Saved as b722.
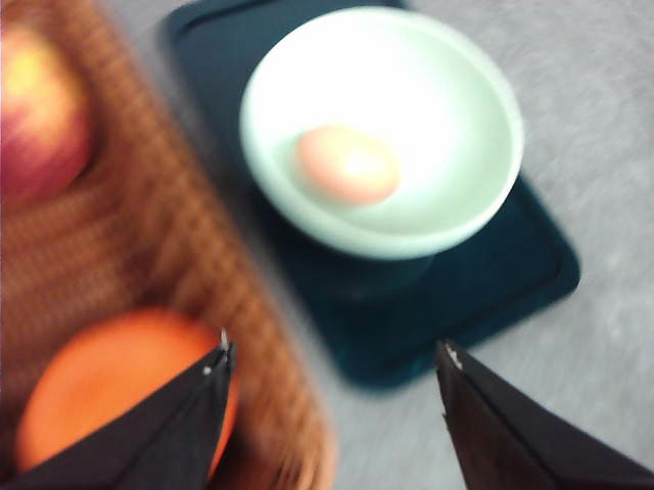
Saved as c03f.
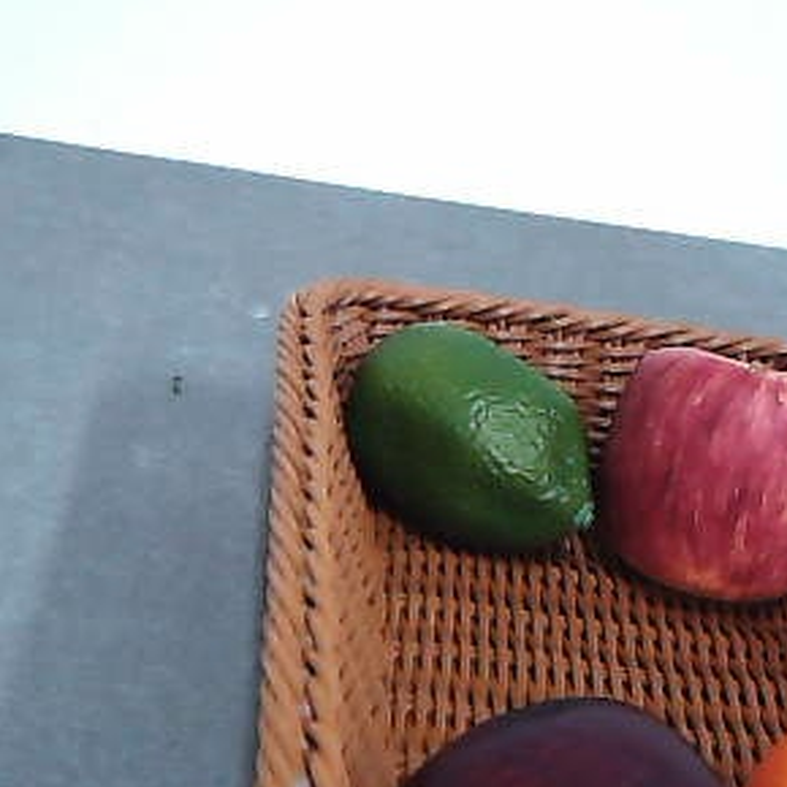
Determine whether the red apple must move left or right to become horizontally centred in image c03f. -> Left
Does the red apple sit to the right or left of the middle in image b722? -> Left
